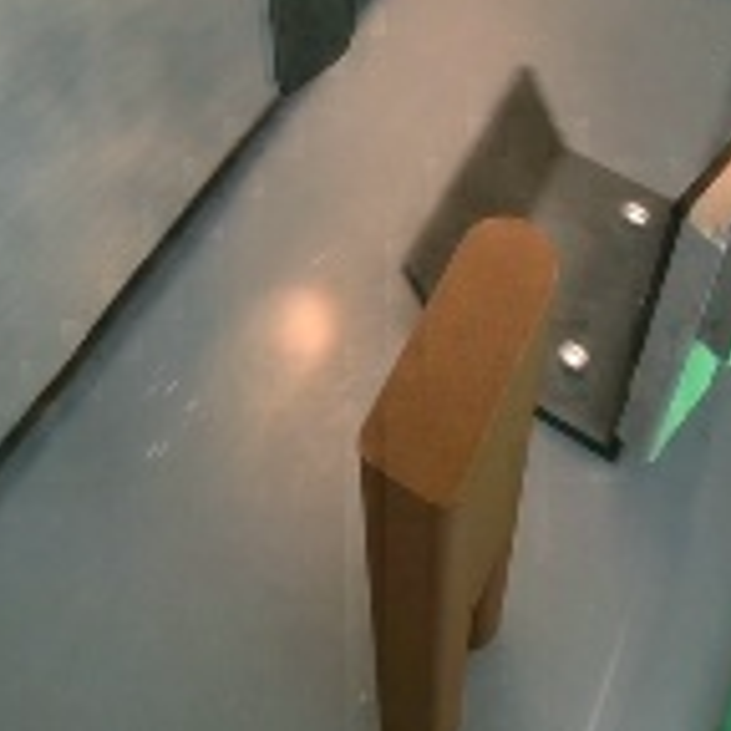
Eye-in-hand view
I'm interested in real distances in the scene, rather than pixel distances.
The direct distance between the spot at pixel (723,550) and the spot at pixel (540,687) works out to 0.089 metres.
From where the picture was taken, the spot at pixel (723,550) is about 0.314 metres away.
Of the two, the spot at pixel (144,73) and the spot at pixel (545,464), the one nearest the camera is the spot at pixel (545,464).
Looking through the camera, the spot at pixel (606,449) is about 0.331 metres away.
The spot at pixel (190,474) and the spot at pixel (271,225) are 0.112 metres apart.
